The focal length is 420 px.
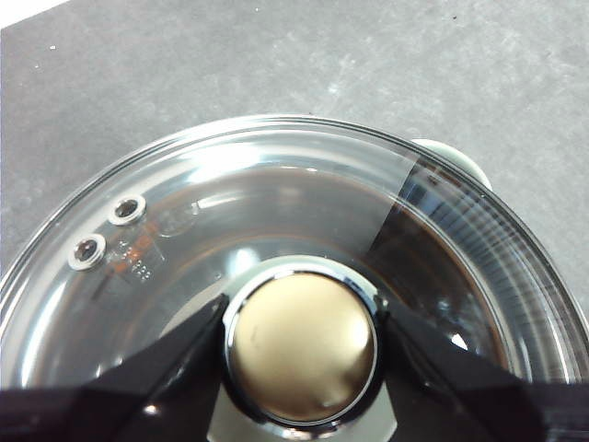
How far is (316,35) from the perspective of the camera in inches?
18.19

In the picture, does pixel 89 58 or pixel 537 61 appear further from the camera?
pixel 537 61

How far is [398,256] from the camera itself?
7.16 inches

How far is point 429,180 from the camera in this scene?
0.179 metres

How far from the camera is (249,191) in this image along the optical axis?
18.6 cm

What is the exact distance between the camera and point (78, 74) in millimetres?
420

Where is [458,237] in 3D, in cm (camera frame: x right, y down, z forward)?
(6.5, 0.6, 17.2)

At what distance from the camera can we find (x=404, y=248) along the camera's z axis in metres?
0.181

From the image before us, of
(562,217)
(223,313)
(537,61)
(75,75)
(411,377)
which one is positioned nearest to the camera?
(411,377)

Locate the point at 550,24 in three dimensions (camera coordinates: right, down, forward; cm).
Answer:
(29.0, -23.0, 48.7)

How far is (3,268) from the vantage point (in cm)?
32.8

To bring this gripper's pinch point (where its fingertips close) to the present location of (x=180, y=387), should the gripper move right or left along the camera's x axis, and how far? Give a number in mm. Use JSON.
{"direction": "left", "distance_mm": 25}

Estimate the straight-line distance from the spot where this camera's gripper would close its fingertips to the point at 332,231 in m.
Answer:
0.062

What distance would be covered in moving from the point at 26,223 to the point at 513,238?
0.359 m

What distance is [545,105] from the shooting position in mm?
428

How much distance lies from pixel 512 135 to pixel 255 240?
329 mm

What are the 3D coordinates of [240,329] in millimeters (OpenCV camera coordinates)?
(-15, 27, 105)

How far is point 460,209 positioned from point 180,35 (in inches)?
15.41

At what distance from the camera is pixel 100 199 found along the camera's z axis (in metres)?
0.174

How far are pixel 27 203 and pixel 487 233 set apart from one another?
35.8cm

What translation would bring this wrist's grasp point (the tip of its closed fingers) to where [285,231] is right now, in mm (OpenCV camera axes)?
(-7, -22, 57)

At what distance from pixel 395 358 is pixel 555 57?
48.9 centimetres

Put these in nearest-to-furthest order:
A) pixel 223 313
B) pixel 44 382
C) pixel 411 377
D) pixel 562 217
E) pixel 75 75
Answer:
pixel 411 377 → pixel 223 313 → pixel 44 382 → pixel 562 217 → pixel 75 75

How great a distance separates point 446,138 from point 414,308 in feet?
0.893

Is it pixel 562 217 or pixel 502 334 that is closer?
pixel 502 334

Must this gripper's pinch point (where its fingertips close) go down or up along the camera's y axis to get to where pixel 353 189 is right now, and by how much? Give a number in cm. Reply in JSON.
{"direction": "up", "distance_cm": 4.1}

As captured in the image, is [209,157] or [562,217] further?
[562,217]
